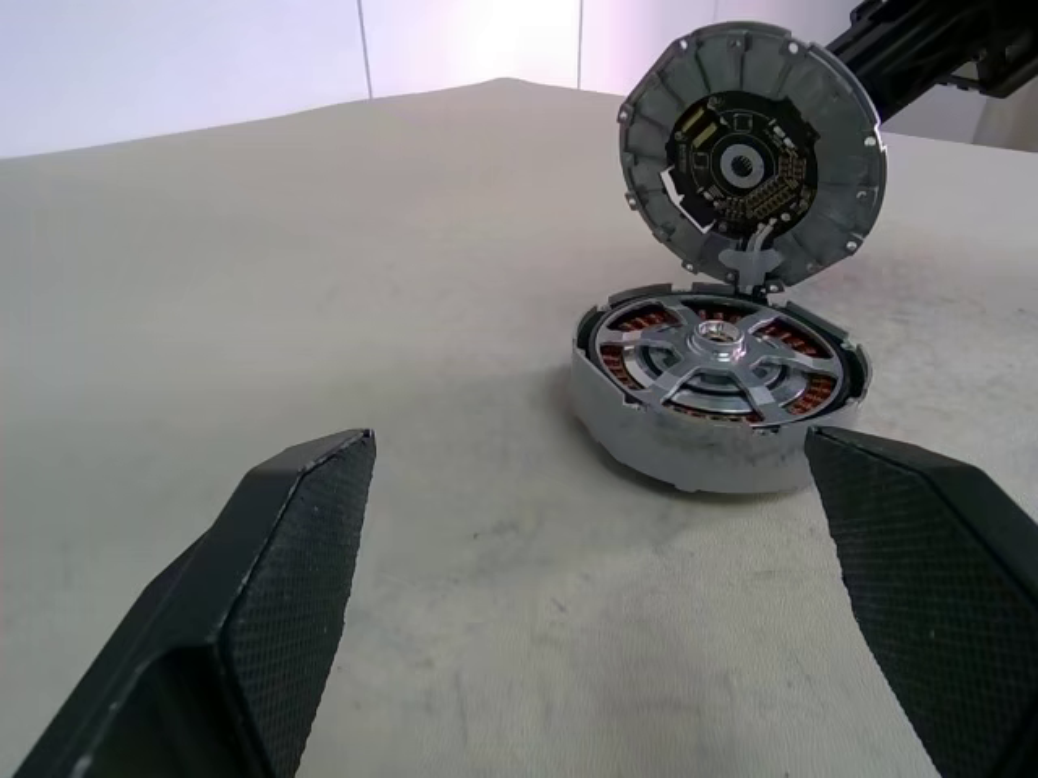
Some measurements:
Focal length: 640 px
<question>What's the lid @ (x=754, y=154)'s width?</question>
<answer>Approximately 3.6 inches.</answer>
